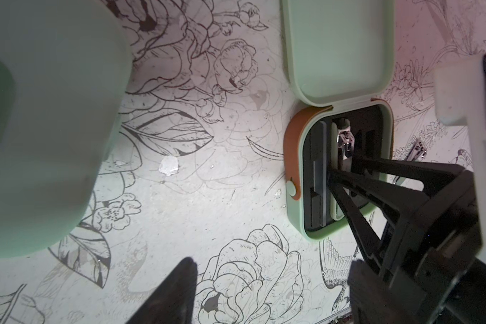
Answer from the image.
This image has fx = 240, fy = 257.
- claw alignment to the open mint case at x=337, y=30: 49 millimetres to the right and 73 millimetres up.
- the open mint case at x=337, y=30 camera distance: 187 millimetres.
